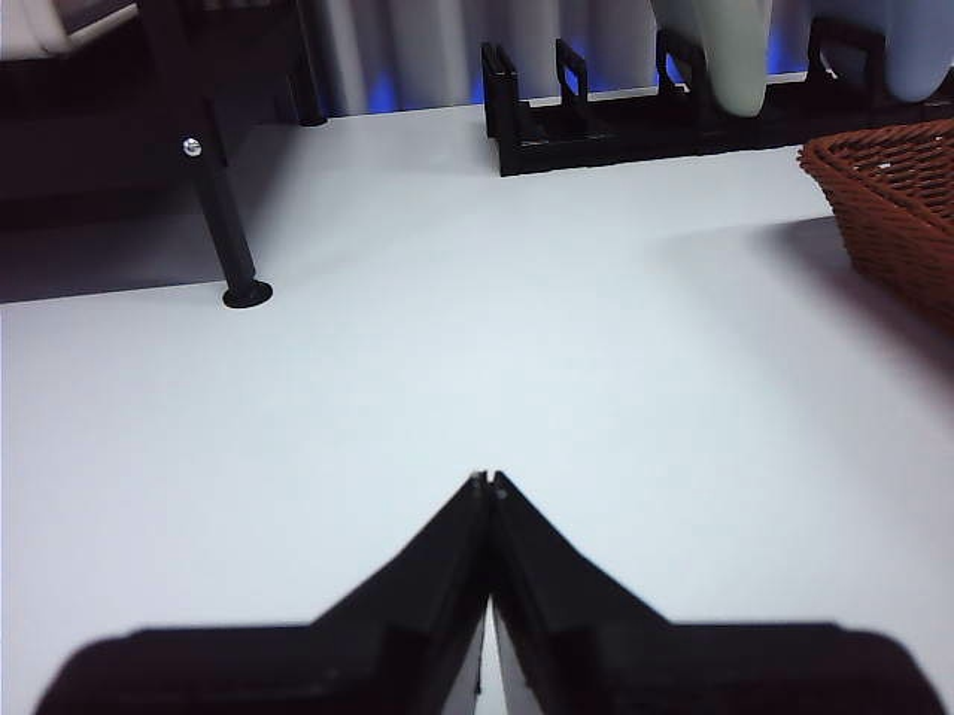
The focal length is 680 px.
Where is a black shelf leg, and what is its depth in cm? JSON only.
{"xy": [246, 291], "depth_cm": 39.3}
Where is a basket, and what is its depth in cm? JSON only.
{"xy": [910, 242], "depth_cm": 30.9}
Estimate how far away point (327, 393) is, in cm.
32.3
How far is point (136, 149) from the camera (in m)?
0.334
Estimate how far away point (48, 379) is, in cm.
34.7
